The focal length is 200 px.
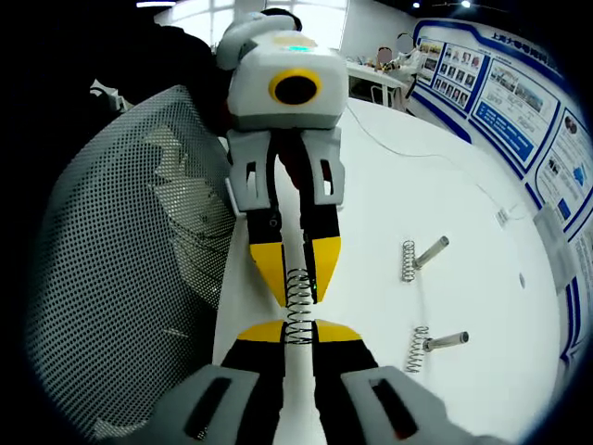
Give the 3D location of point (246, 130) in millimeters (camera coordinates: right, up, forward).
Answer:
(-38, 69, 122)

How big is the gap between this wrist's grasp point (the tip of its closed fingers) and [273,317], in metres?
0.053

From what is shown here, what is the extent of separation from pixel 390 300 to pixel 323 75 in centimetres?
20.8

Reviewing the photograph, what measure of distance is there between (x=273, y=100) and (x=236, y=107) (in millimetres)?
23

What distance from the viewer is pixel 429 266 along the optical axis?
0.213 meters

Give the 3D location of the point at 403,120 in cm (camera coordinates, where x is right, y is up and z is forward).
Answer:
(35.3, 36.8, 52.7)

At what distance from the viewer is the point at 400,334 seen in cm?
16.3

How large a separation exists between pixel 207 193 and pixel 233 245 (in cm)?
6.8

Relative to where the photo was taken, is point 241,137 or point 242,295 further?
point 242,295

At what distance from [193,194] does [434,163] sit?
1.639 feet

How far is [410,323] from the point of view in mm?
170

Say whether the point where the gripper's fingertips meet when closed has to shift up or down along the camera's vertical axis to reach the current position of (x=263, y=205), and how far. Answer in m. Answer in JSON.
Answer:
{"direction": "up", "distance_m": 0.077}

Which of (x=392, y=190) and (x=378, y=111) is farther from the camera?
(x=378, y=111)

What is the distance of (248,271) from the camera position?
0.190 meters

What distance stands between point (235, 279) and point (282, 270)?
8.3cm

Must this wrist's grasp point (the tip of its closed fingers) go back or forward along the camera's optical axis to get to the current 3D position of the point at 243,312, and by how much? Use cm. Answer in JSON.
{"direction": "forward", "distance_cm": 3.9}

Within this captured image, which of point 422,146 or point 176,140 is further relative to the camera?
point 422,146

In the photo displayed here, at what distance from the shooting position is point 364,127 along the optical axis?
0.425 meters

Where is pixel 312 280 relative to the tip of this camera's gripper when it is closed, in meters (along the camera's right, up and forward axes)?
(0.004, 0.027, 0.003)

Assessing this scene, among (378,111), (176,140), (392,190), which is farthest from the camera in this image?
(378,111)

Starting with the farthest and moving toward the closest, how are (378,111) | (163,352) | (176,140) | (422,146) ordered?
(378,111), (422,146), (176,140), (163,352)

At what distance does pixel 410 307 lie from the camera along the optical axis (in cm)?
18.1

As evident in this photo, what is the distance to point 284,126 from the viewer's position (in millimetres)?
125

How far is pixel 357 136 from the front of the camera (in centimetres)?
38.4

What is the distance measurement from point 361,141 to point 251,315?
38.1 cm

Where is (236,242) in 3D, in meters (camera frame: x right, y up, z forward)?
(-0.070, -0.015, 0.207)

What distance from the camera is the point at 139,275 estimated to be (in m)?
0.115
